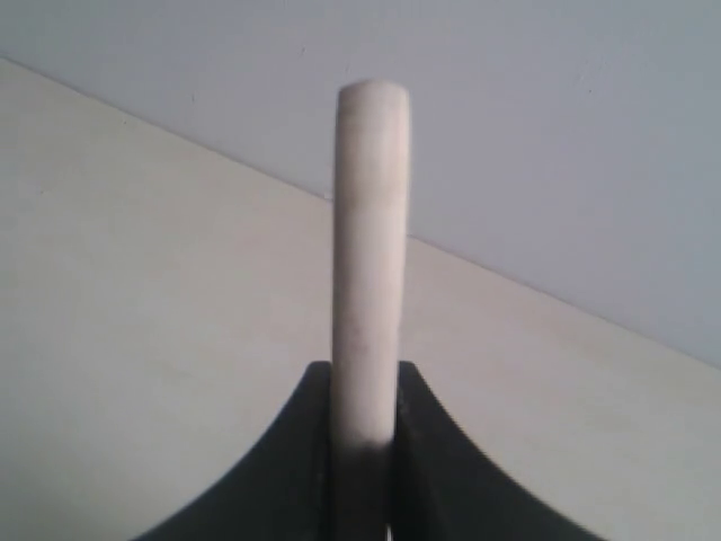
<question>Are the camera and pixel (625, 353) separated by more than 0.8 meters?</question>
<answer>No</answer>
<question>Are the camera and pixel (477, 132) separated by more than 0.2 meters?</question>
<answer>Yes</answer>
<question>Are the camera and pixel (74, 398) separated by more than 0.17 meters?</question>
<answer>Yes</answer>
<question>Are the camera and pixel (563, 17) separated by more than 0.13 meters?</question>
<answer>Yes</answer>
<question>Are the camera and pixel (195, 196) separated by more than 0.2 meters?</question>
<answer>Yes</answer>
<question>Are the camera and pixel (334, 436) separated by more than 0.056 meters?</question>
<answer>Yes</answer>
